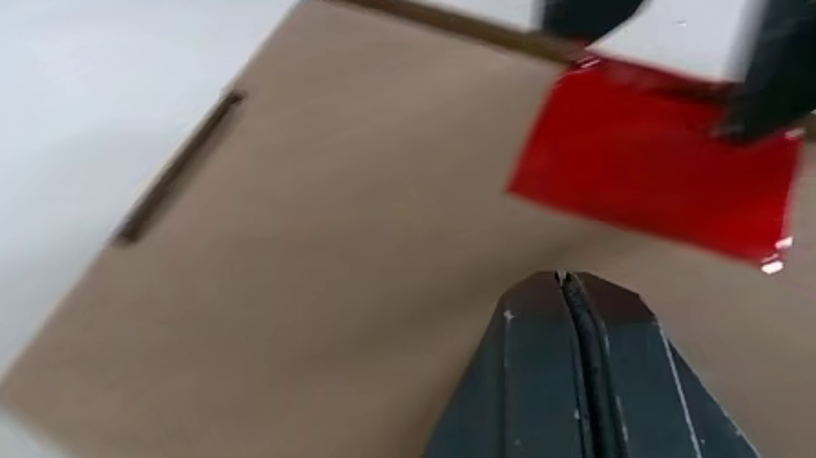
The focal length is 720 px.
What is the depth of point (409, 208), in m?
0.11
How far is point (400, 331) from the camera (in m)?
0.10
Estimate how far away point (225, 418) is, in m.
0.09
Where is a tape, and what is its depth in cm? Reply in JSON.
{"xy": [659, 156], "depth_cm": 11.6}
